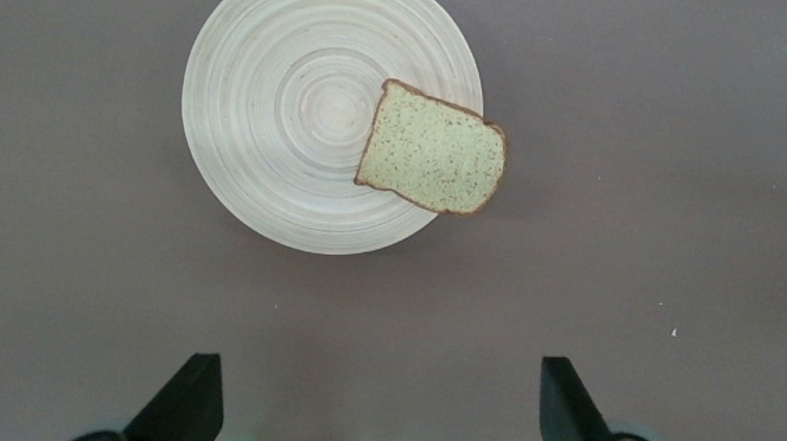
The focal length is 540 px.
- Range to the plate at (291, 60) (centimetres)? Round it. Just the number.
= 55
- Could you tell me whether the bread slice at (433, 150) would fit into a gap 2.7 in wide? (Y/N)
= N
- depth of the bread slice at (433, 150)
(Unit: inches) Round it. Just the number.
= 21
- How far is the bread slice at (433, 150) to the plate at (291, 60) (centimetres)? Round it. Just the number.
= 17
